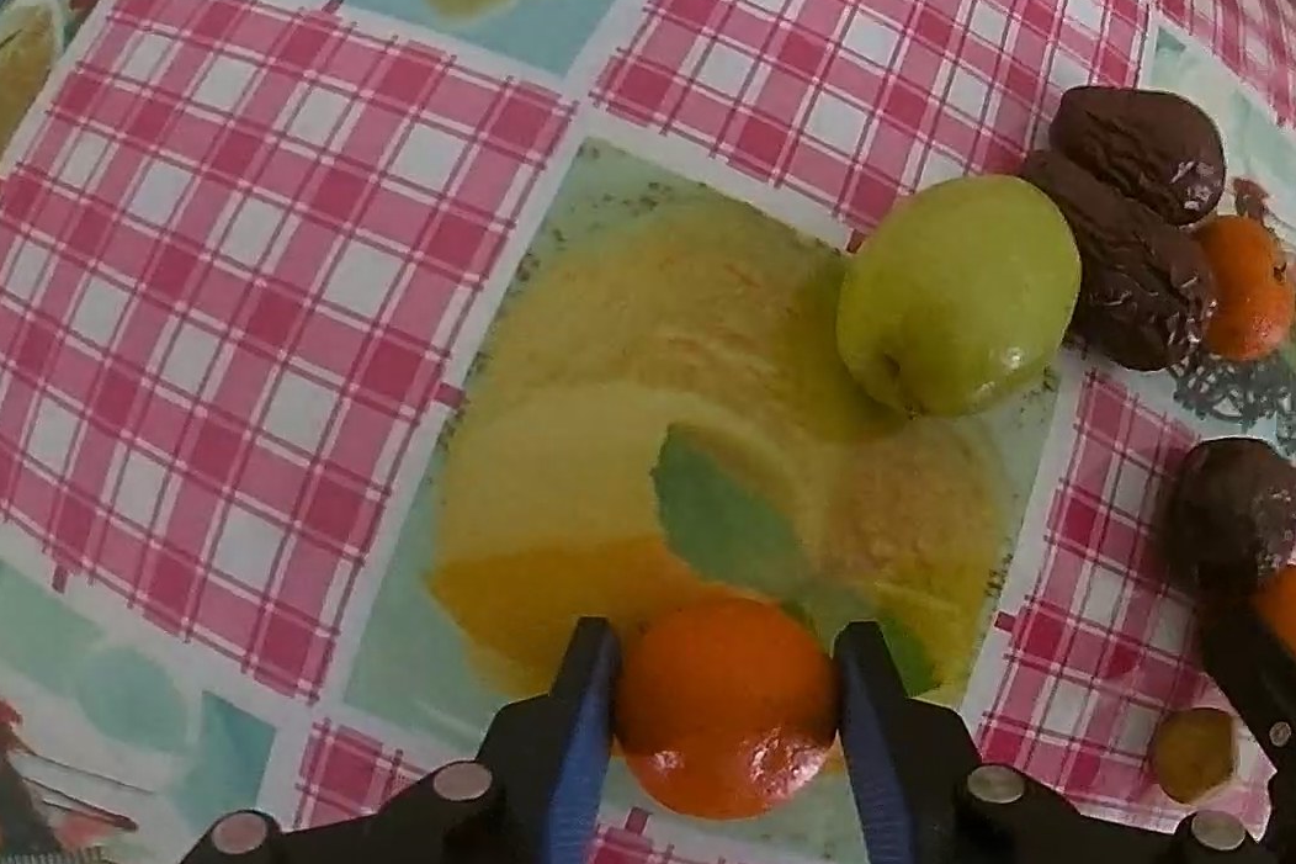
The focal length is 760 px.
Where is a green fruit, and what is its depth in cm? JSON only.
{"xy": [955, 303], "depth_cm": 11.4}
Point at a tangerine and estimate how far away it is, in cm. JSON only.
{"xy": [722, 693], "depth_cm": 10.5}
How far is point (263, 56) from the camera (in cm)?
12.2
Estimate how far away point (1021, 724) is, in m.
0.15
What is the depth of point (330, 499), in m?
0.12
